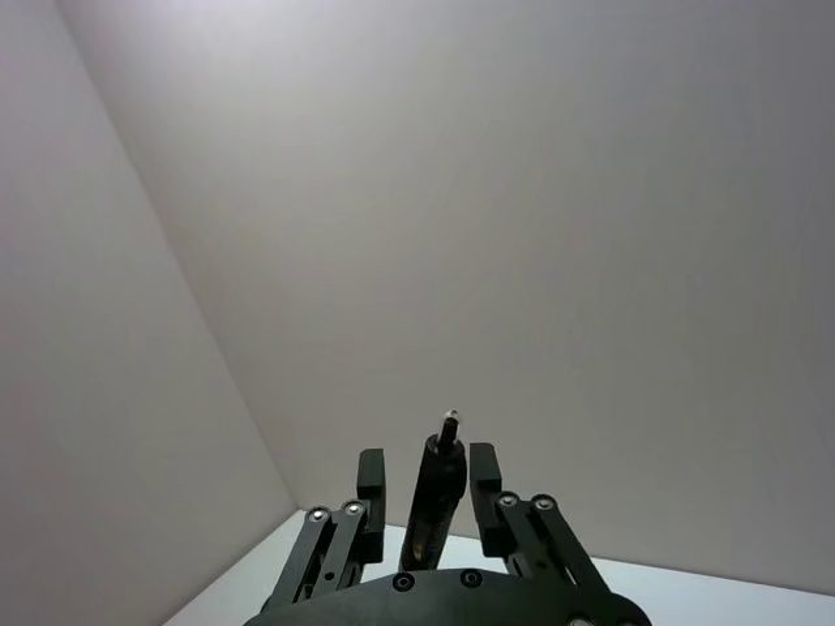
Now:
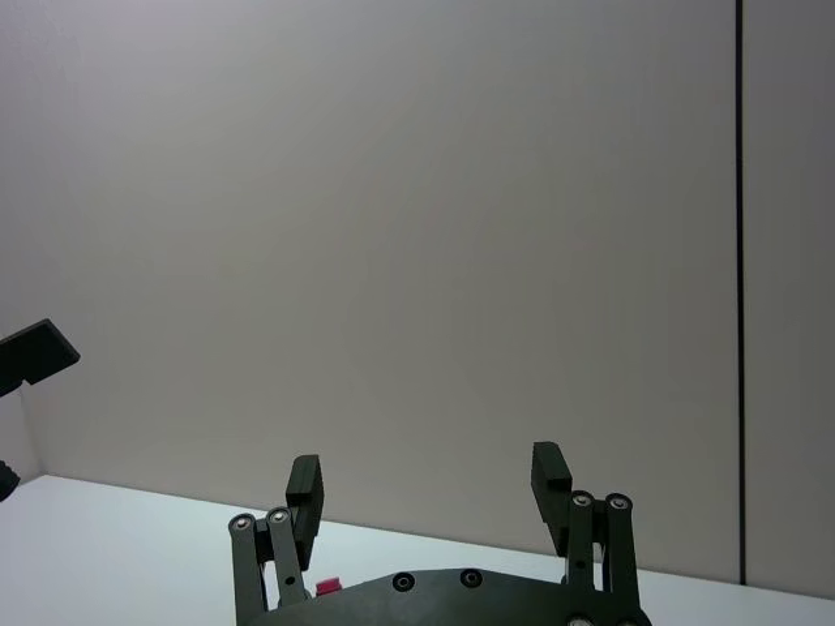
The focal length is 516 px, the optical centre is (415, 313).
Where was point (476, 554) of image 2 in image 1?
[729, 592]
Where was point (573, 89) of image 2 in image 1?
[769, 116]
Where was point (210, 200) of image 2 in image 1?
[394, 280]
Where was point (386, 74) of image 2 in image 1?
[545, 140]
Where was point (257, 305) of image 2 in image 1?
[455, 366]
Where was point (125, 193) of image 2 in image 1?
[319, 283]
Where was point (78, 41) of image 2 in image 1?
[257, 165]
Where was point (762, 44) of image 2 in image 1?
out of view
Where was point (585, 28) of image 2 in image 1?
[774, 46]
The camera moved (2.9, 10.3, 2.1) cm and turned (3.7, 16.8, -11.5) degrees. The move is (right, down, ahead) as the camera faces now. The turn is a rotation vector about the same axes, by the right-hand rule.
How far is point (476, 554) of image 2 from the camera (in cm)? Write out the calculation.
In image 1: (729, 592)
Lens distortion: small
With the camera's turn undone = (729, 592) rotated by (-3.7, -16.8, 11.5) degrees = (499, 643)
Parallax in y = 643 - 554 = 89 px
Pixels from centre = 643 - 313 = 330 px
Depth = (focal length * move down - pixels from centre * move ahead) / parallax = (516 * 10.3 - 330 * 2.1) / 89 = (5314.8 - 693) / 89 = 4621.8 / 89 = 51.9 cm
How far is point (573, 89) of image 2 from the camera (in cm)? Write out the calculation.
In image 1: (769, 116)
Lens distortion: small
With the camera's turn undone = (769, 116) rotated by (-3.7, -16.8, 11.5) degrees = (599, 227)
Parallax in y = 227 - 89 = 138 px
Pixels from centre = 227 - 313 = -86 px
Depth = (focal length * move down - pixels from centre * move ahead) / parallax = (516 * 10.3 - (-86) * 2.1) / 138 = (5314.8 - (-180.6)) / 138 = 5495.4 / 138 = 39.8 cm
